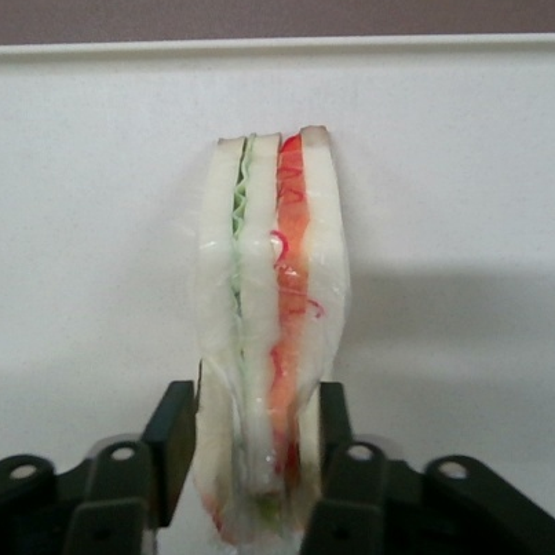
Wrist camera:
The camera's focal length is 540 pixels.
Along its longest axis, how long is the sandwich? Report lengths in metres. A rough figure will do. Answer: 0.14
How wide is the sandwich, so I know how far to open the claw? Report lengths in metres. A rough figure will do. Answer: 0.04
